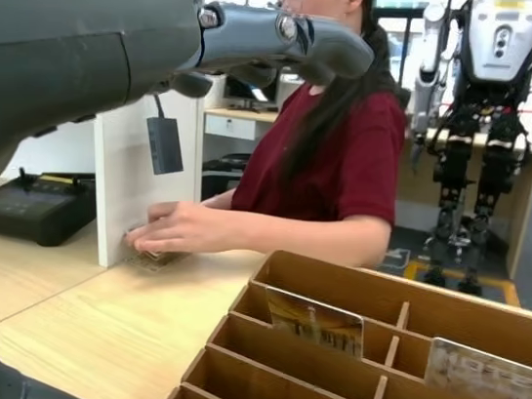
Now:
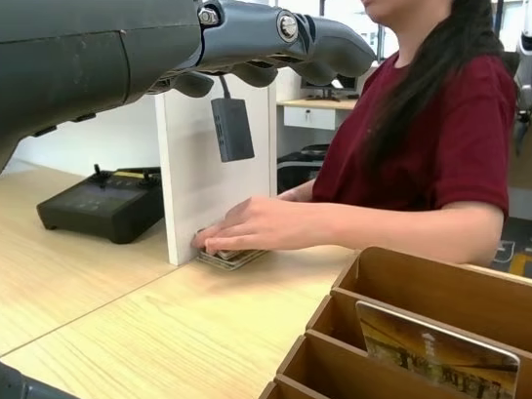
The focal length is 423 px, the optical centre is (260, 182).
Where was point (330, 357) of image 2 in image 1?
[246, 330]
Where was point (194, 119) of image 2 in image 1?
[129, 133]
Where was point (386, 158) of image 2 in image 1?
[298, 174]
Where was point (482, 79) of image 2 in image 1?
[379, 112]
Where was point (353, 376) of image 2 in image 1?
[262, 343]
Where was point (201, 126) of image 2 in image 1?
[135, 140]
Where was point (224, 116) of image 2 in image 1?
[157, 133]
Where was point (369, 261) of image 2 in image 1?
[277, 261]
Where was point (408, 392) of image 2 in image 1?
[299, 351]
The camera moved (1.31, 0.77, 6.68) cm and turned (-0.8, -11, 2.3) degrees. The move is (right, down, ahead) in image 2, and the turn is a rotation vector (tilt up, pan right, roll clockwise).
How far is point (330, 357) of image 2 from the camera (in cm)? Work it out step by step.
In image 1: (246, 330)
Lens distortion: small
Corrected for the turn = (246, 330) rotated by (0.8, 11, -2.3) degrees = (334, 324)
Disparity in y = 324 - 357 = -33 px
Pixels from centre = 324 - 182 = 142 px
Depth = (focal length * move down - pixels from centre * move ahead) / disparity = (423 * 0.77 - 142 * 6.68) / (-33) = (325.71 - 948.56) / (-33) = -622.85 / (-33) = 18.9 cm
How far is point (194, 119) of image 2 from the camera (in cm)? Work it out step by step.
In image 1: (129, 133)
Lens distortion: small
Corrected for the turn = (129, 133) rotated by (0.8, 11, -2.3) degrees = (212, 133)
Disparity in x = 212 - 194 = 18 px
Pixels from centre = 212 - 260 = -48 px
Depth = (focal length * move right - pixels from centre * move ahead) / disparity = (423 * 1.31 - (-48) * 6.68) / 18 = (554.13 - (-320.64)) / 18 = 874.77 / 18 = 48.6 cm
